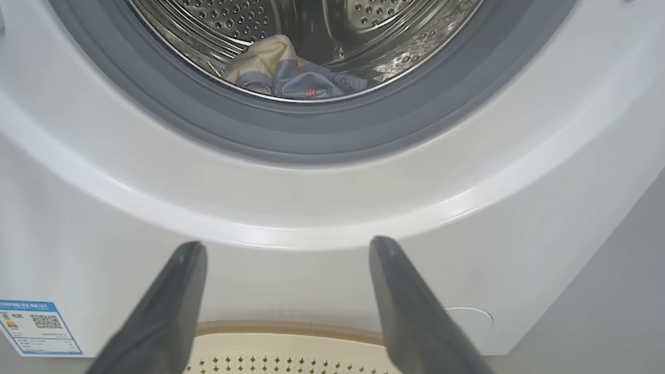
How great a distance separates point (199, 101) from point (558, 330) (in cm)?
56.4

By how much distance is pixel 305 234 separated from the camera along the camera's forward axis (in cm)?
35.6

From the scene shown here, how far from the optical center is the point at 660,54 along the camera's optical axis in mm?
275

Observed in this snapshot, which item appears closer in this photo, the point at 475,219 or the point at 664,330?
the point at 475,219

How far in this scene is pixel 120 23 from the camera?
0.793ft

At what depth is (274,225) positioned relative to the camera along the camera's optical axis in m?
0.351

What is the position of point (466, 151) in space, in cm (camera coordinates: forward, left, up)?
(32.8, -10.1, 2.7)

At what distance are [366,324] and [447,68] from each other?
27.1 centimetres

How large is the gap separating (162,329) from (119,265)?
1.010ft

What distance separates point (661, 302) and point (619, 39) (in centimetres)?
55.8

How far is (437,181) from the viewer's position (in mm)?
341

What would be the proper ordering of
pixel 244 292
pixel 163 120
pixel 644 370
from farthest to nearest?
pixel 644 370 → pixel 244 292 → pixel 163 120

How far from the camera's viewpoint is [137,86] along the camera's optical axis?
0.260m

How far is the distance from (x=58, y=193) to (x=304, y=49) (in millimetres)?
394

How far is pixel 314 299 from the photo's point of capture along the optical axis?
1.333 feet

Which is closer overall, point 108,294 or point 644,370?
point 108,294

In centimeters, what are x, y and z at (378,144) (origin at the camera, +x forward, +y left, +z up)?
(31.3, -3.3, 3.1)

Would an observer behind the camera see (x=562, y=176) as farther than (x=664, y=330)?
No

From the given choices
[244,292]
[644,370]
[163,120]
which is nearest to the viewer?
[163,120]

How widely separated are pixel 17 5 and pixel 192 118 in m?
0.118

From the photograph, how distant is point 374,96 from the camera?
0.332 metres

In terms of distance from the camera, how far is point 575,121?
31.0 centimetres

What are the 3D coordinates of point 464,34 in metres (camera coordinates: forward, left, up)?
(0.314, -0.097, 0.113)
